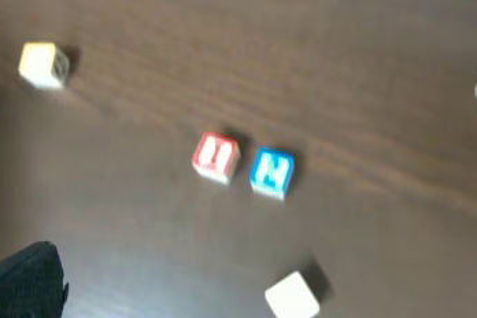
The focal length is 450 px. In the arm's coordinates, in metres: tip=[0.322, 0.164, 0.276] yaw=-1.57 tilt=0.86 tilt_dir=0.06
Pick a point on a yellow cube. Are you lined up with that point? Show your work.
Yellow cube: at (43, 60)
Where the gripper would land, going straight down: (293, 306)
Gap right in the picture ≈ -0.232 m
Gap up in the picture ≈ 0.207 m
Picture right, in the arm's axes = (cos(yaw), sin(yaw)) = (cos(-1.57), sin(-1.57)) = (0.001, -1.000)
Picture up, in the arm's axes = (-sin(yaw), cos(yaw)) = (1.000, 0.001)
Move = gap right × picture right + gap up × picture up = -0.232 × (0.001, -1.000) + 0.207 × (1.000, 0.001) = (0.207, 0.232) m
New position = tip + move = (0.322, 0.164) + (0.207, 0.232) = (0.529, 0.396) m
Length of the move = √(0.207² + 0.232²) = 0.311 m
Lined up (within 0.02 m)? 0.311 ≥ 0.02, so no
